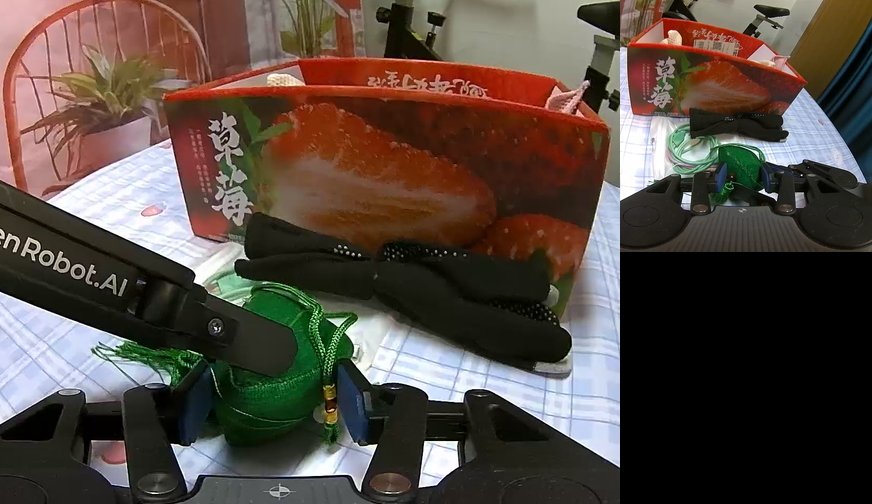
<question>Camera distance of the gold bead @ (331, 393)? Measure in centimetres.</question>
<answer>13</answer>
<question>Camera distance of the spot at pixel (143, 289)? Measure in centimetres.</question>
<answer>10</answer>
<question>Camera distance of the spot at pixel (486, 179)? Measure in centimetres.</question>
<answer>20</answer>
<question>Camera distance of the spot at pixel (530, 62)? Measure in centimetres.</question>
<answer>101</answer>
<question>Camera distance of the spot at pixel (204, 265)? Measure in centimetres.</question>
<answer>30</answer>
